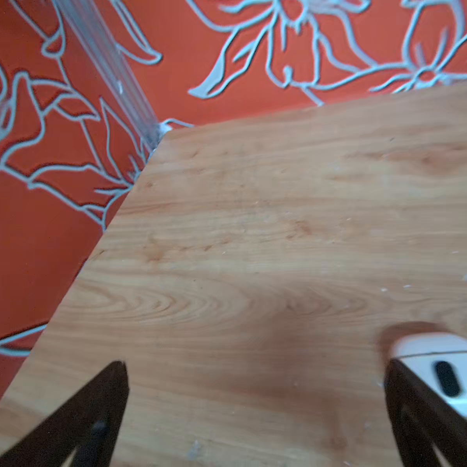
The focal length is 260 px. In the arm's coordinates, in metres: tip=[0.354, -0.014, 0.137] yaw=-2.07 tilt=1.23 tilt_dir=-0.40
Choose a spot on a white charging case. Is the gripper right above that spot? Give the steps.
White charging case: pixel (442, 357)
Going straight down, the gripper lands at: (298, 428)
Error right in the picture ≈ 0.099 m
Error up in the picture ≈ 0.028 m
Picture right, in the arm's axes = (cos(yaw), sin(yaw)) = (cos(-2.07), sin(-2.07)) = (-0.479, -0.878)
Picture up, in the arm's axes = (-sin(yaw), cos(yaw)) = (0.878, -0.479)
Move = error right × picture right + error up × picture up = 0.099 × (-0.479, -0.878) + 0.028 × (0.878, -0.479) = (-0.023, -0.100) m
Target = tip + move = (0.354, -0.014) + (-0.023, -0.100) = (0.331, -0.114) m
Length of the move = √((-0.023)² + (-0.100)²) = 0.103 m
Lined up (within 0.02 m)? 0.103 ≥ 0.02, so no
